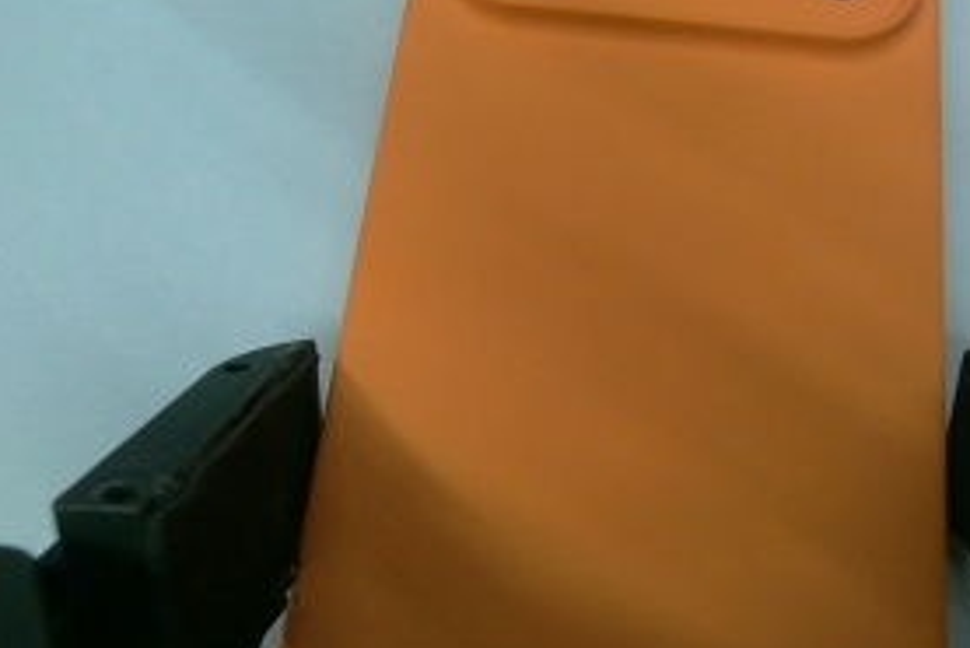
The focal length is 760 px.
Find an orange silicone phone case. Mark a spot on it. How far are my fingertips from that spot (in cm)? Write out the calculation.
Where the fingertips would meet: pixel (615, 370), depth ≈ 11.2 cm
Orange silicone phone case: pixel (625, 527), depth ≈ 7.7 cm
Forward = object depth - fingertip depth = 7.7 - 11.2 = -3.5 cm
Right of the fingertips ≈ -0.2 cm
Down from the fingertips ≈ 1.4 cm
Total distance = sqrt(forward^2 + right^2 + down^2) = sqrt((-3.5)^2 + (-0.2)^2 + 1.4^2) = 3.8 cm
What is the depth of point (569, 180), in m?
0.085
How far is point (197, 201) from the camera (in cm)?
10.9
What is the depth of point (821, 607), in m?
0.075
